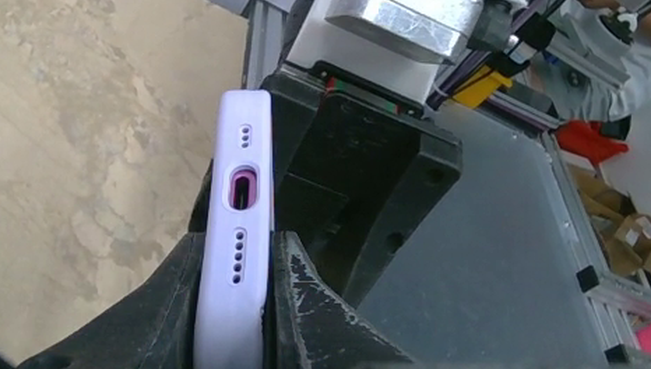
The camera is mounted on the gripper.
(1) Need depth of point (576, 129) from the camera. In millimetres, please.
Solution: 3011mm
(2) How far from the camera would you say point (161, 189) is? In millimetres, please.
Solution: 540mm
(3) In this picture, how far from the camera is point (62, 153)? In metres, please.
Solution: 0.500m
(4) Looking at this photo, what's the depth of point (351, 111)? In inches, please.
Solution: 9.2in
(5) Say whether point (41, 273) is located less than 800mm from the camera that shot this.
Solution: Yep
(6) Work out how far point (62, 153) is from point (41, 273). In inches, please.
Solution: 4.6in
